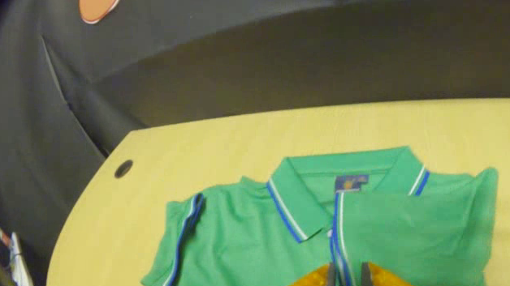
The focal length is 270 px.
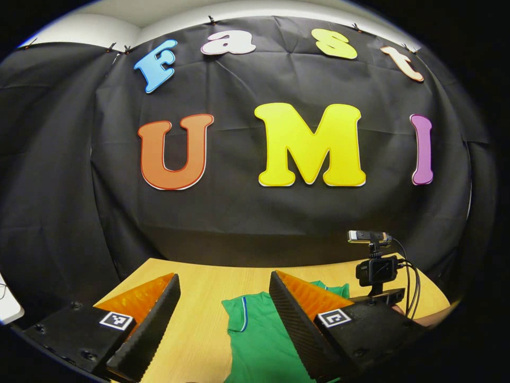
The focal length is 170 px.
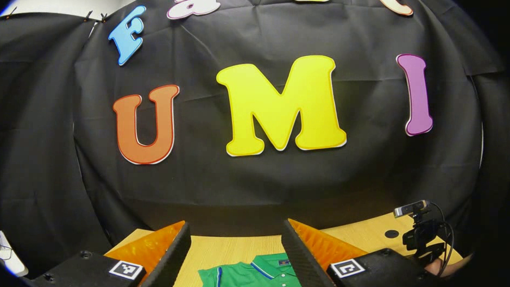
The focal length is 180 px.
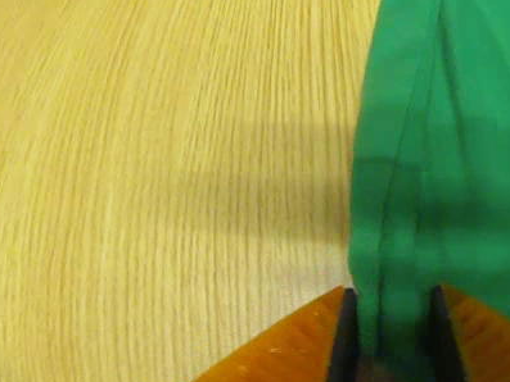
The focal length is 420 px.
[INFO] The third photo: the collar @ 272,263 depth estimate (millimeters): 372
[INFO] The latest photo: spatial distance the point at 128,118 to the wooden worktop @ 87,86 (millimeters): 45
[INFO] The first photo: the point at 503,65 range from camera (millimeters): 204
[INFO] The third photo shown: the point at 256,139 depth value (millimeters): 457
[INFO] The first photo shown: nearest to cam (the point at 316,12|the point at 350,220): point at 350,220
